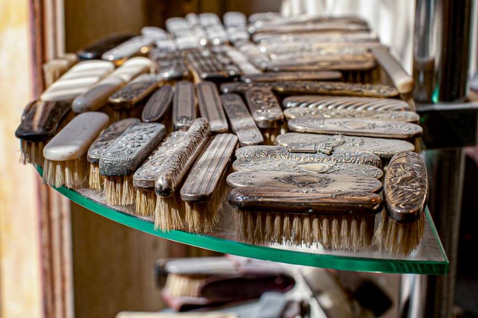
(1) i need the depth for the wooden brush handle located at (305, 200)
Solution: 82.8 centimetres.
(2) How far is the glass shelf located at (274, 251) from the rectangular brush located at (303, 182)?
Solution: 8.3 centimetres.
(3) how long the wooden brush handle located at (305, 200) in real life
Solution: 15.3 centimetres.
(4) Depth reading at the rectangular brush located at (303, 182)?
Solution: 87.1 centimetres.
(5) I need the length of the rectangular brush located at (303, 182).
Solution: 16.2 centimetres.
